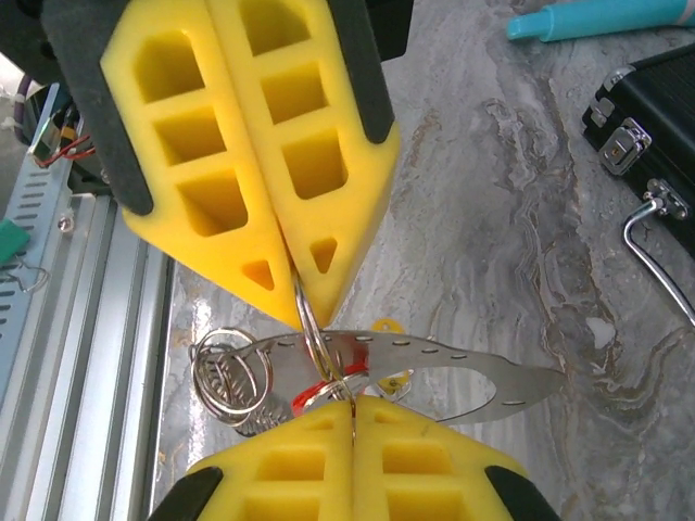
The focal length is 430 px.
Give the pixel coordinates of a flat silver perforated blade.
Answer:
(456, 364)

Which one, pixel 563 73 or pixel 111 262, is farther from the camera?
pixel 563 73

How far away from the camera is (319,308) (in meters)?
0.081

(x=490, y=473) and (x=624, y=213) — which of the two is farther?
(x=624, y=213)

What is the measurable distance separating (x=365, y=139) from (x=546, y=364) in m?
0.252

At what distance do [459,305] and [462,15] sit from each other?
1.093 ft

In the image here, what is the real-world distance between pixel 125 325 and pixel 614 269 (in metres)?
0.349

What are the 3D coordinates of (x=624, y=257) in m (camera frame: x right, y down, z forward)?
(0.204, -0.002, 0.310)

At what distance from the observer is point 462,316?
0.953 ft

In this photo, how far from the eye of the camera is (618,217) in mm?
327

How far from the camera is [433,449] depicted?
0.233 feet

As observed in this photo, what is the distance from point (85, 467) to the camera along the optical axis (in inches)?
9.81

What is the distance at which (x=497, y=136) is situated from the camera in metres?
0.367

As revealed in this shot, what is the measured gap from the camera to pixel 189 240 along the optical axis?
7.4 centimetres

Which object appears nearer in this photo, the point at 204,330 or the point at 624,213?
the point at 204,330

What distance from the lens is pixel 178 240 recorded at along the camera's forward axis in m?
0.074

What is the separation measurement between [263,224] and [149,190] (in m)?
0.020

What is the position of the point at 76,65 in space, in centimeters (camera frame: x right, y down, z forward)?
(-4.5, -3.2, 6.9)
